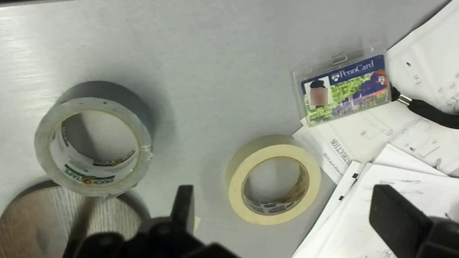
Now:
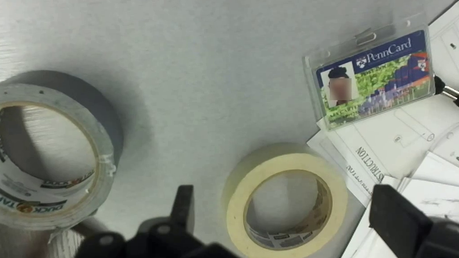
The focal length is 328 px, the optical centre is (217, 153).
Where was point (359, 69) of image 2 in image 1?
[333, 82]
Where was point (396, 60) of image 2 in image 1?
[362, 76]
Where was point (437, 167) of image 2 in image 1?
[394, 155]
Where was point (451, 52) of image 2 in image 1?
[406, 69]
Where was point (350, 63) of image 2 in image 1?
[326, 77]
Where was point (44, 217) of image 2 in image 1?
[101, 188]
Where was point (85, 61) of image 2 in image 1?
[128, 74]
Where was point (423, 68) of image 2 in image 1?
[382, 82]
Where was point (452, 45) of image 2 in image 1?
[407, 63]
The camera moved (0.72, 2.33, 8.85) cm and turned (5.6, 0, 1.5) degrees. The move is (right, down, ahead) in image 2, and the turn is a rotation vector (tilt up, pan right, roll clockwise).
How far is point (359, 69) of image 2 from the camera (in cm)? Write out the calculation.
In image 1: (333, 82)
Lens distortion: small
With the camera's turn undone = (333, 82) rotated by (-5.6, 0, -1.5) degrees = (330, 112)
Parallax in y = 112 - 69 = 43 px
Pixels from centre = 112 - 153 = -41 px
Depth = (focal length * move down - pixels from centre * move ahead) / parallax = (328 * 2.33 - (-41) * 8.85) / 43 = (764.24 - (-362.85)) / 43 = 1127.09 / 43 = 26.2 cm
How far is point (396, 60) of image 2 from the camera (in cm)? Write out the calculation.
In image 1: (362, 76)
Lens distortion: small
With the camera's turn undone = (362, 76) rotated by (-5.6, 0, -1.5) degrees = (358, 105)
Parallax in y = 105 - 60 = 45 px
Pixels from centre = 105 - 153 = -48 px
Depth = (focal length * move down - pixels from centre * move ahead) / parallax = (328 * 2.33 - (-48) * 8.85) / 45 = (764.24 - (-424.8)) / 45 = 1189.04 / 45 = 26.4 cm
